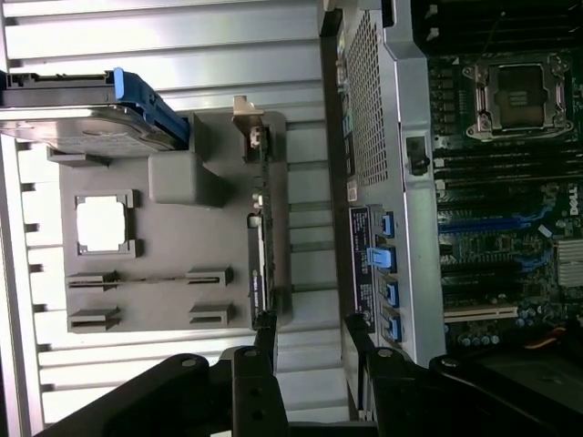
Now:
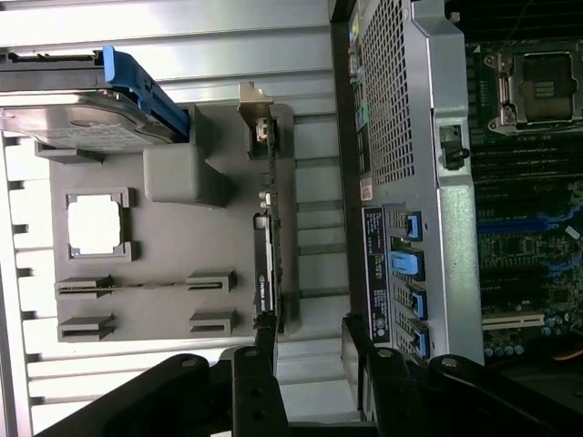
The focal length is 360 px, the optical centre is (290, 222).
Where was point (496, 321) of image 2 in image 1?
[473, 313]
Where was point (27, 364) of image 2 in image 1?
[38, 354]
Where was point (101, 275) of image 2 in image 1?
[107, 270]
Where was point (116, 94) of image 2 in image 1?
[124, 108]
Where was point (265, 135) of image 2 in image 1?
[258, 142]
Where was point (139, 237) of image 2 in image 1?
[143, 235]
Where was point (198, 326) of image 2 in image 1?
[197, 317]
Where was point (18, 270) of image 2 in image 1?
[30, 266]
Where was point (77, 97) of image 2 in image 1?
[90, 111]
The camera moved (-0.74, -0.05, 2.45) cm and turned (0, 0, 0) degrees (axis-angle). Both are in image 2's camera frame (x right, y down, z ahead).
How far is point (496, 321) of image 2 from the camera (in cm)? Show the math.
In image 1: (473, 313)
Lens distortion: small
Without the rotation = (473, 313) rotated by (0, 0, 0) degrees = (473, 313)
Shift in x = 473 − 496 = -23 px
Pixels from centre = 473 − 290 = 183 px
Depth = (focal length × move right − pixels from centre × move ahead) ÷ shift = (360 × (-0.74) − 183 × 2.45) ÷ (-23) = (-266.4 − 448.35) ÷ (-23) = -714.75 ÷ (-23) = 31.1 cm
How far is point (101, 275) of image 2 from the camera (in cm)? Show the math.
In image 1: (107, 270)
Lens distortion: small
Without the rotation = (107, 270) rotated by (0, 0, 0) degrees = (107, 270)
Shift in x = 107 − 101 = 6 px, too small to triangulate
Estimated depth ≈ 31.8 cm
